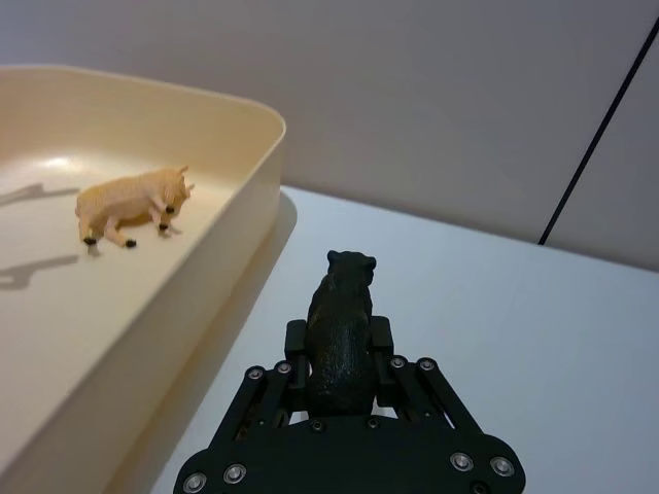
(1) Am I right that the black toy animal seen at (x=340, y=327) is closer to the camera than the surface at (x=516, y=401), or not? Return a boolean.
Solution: true
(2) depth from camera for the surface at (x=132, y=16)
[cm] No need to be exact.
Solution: Close to 32 cm.
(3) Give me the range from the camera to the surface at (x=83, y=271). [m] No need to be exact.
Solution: Somewhere near 0.27 m.
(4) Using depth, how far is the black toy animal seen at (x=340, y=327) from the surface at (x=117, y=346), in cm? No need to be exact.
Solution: About 8 cm.
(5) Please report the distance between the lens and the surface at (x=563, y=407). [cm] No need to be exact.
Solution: The camera is 22 cm from the surface at (x=563, y=407).
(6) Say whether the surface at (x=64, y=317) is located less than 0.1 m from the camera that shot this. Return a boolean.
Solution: false
